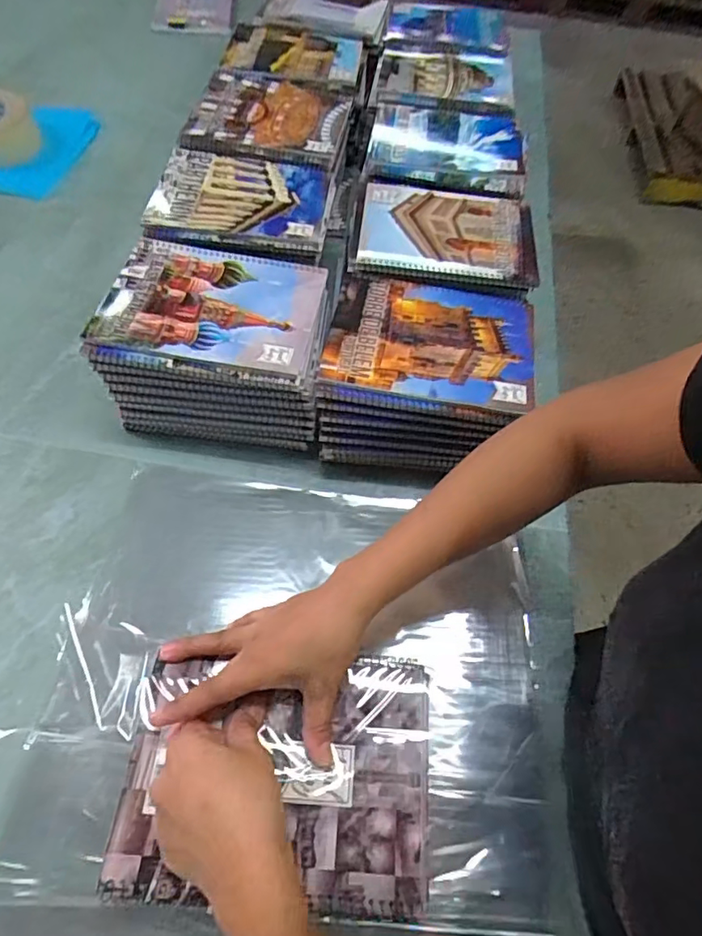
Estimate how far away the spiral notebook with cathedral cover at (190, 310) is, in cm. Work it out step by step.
Endpoints: (109, 289), (318, 327)
Actual size ≈ 19.9 cm
Apparent size = √((318 - 109)² + (327 - 289)²) = 212 px
Focal length ≈ 540 px
Depth = focal length × actual size / apparent size = 540 × 19.9 / 212 = 50.7 cm
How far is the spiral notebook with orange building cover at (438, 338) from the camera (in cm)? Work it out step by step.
Endpoints: (330, 329), (533, 362)
Actual size ≈ 19.5 cm
Apparent size = √((533 - 330)² + (362 - 329)²) = 206 px
Depth = focal length × actual size / apparent size = 540 × 19.5 / 206 = 51.1 cm
